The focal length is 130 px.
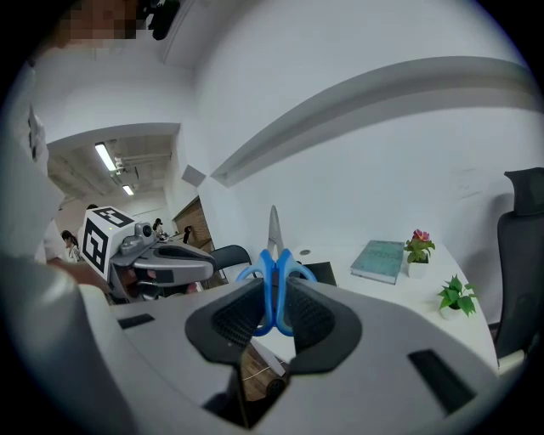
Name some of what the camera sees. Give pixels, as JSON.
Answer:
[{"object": "scissors", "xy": [273, 270]}]

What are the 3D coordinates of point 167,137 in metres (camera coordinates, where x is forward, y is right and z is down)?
(2.039, -2.321, -1.712)

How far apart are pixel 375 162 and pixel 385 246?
36.1 centimetres

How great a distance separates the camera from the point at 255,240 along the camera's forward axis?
1.148m

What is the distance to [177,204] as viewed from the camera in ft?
9.043

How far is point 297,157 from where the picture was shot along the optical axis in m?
0.669

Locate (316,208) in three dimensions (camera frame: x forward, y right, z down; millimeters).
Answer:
(691, 235, -42)

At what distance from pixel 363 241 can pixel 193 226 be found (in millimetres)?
3216

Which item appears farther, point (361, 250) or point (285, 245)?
point (285, 245)

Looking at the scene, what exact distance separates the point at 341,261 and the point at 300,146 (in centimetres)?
61.3

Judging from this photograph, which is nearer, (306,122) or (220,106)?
(306,122)

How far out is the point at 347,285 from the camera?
376 mm

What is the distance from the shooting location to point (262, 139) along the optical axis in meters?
0.697

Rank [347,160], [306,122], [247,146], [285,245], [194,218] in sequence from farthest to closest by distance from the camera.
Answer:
[194,218] > [285,245] > [247,146] > [306,122] > [347,160]

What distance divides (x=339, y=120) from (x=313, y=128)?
0.137 metres

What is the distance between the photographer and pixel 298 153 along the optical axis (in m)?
0.657

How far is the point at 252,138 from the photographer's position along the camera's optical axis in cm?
65.5

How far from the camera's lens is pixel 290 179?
74.4 centimetres
